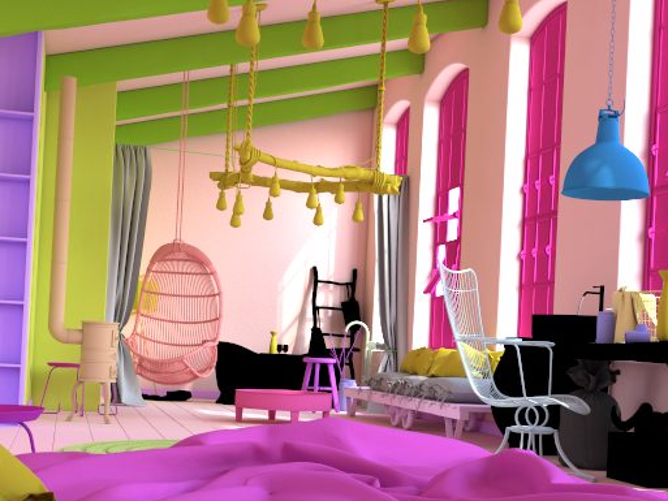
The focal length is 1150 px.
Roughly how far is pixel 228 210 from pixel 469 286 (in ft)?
15.0

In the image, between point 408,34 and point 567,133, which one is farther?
point 408,34

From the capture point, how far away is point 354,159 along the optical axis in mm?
15077

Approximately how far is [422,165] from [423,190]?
276 millimetres

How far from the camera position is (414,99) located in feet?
43.7

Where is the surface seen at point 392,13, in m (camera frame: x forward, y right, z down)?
(10.86, 0.55, -2.18)

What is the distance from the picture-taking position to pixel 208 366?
35.2ft

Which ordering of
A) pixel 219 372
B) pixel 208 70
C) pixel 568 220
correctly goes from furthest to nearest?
pixel 219 372
pixel 208 70
pixel 568 220

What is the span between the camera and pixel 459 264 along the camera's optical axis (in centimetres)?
1201

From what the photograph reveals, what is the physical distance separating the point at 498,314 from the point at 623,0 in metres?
3.12

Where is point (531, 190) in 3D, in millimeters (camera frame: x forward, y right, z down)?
(10234, 1760, -531)

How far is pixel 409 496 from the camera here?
7.24ft

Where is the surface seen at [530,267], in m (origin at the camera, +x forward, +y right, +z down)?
(10.12, 1.74, 0.15)

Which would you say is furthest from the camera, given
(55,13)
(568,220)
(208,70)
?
(208,70)

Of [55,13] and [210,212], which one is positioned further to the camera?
[210,212]

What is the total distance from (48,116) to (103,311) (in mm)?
1881

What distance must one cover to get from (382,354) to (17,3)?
7.04m

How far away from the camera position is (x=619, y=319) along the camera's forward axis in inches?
272

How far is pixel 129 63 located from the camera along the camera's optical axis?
10.3 meters

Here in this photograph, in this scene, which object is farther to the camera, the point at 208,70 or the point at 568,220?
the point at 208,70

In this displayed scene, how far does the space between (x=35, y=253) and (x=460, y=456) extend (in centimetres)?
757

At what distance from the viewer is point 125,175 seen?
41.1 feet

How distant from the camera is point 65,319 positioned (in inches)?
431
